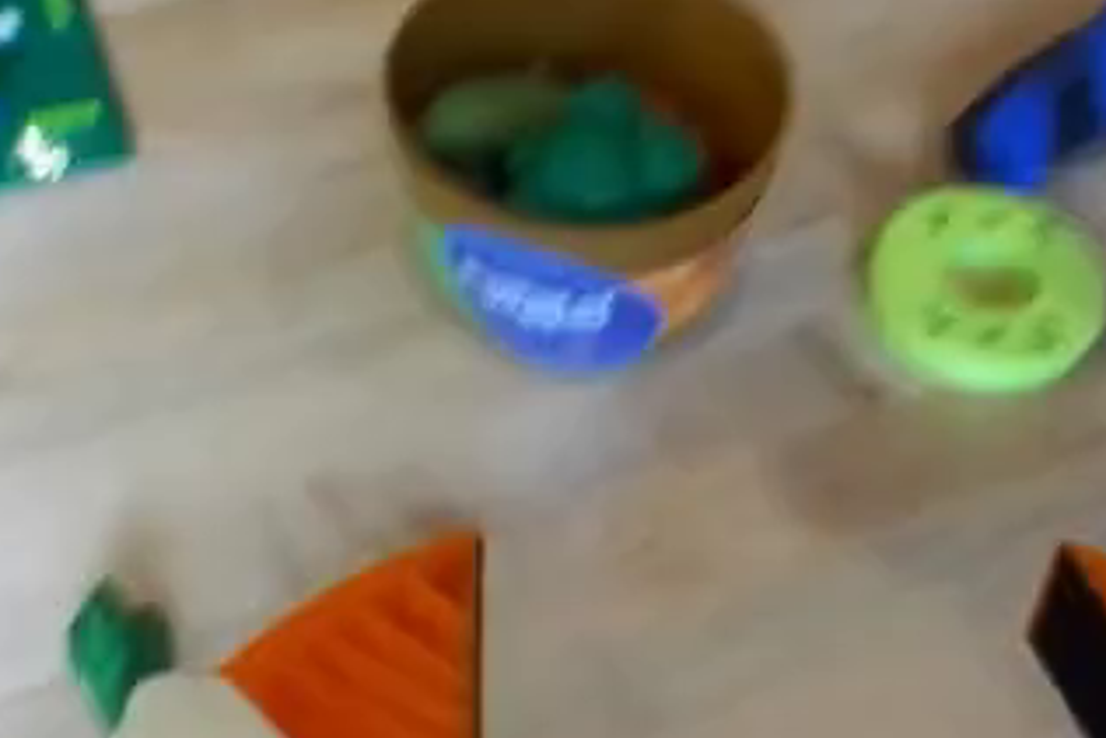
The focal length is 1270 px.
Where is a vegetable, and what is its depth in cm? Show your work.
Pixel: (113, 645)
Endpoints: (80, 684), (152, 603)
Apparent size = sqrt((152 - 80)^2 + (684 - 603)^2) = 108 px
Real size: about 3.7 cm
Distance from the camera = focal length * real size / apparent size = 1270 * 3.7 / 108 = 43.5 cm
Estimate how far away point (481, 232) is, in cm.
41.9
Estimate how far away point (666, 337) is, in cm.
47.4
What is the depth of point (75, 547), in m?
0.467
